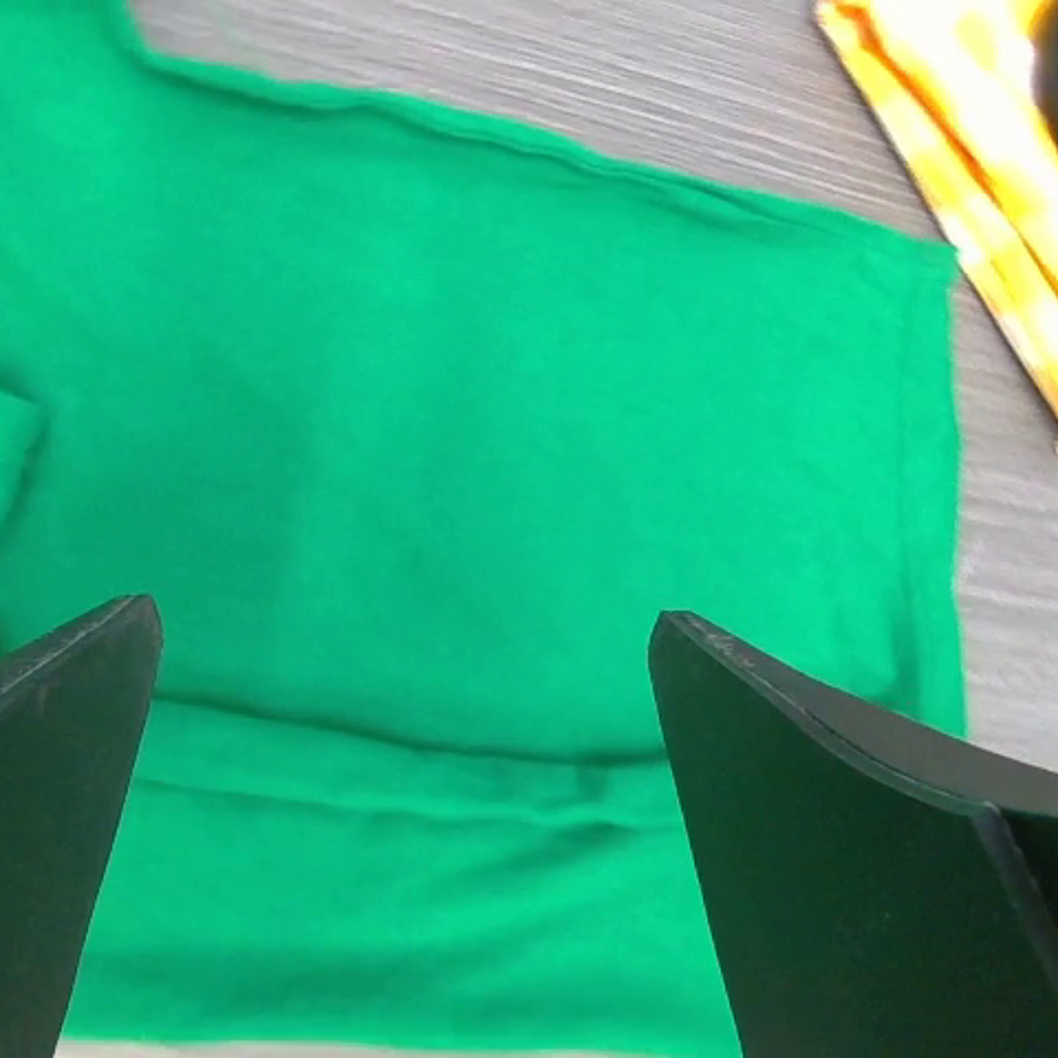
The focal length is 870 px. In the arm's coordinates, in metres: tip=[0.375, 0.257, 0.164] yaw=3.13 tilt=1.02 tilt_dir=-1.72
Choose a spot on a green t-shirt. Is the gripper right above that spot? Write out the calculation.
Green t-shirt: pixel (428, 395)
Where the gripper would land: (312, 634)
Error right in the picture ~ 0.039 m
Error up in the picture ~ 0.083 m
Picture right, in the arm's axes = (cos(yaw), sin(yaw)) = (cos(3.13), sin(3.13)) = (-1.000, 0.012)
Picture up, in the arm's axes = (-sin(yaw), cos(yaw)) = (-0.012, -1.000)
Move = error right * picture right + error up * picture up = 0.039 * (-1.000, 0.012) + 0.083 * (-0.012, -1.000) = (-0.040, -0.083) m
New position = tip + move = (0.375, 0.257) + (-0.040, -0.083) = (0.335, 0.174) m
Length of the move = sqrt((-0.040)**2 + (-0.083)**2) = 0.092 m
Lined up (within 0.02 m)? 0.092 >= 0.02, so no
